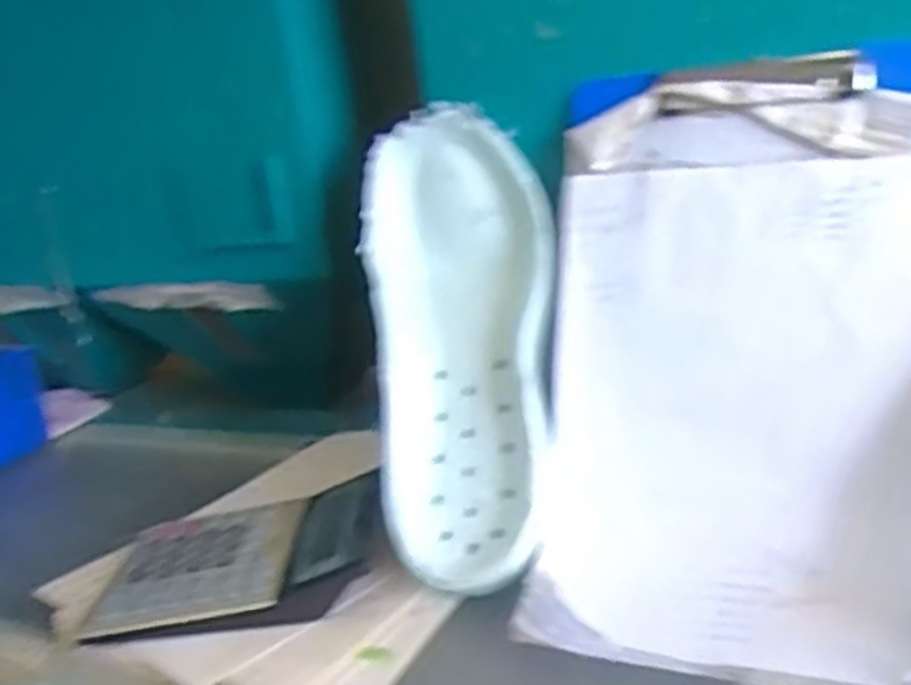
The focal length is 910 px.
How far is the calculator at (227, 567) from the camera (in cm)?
58.7
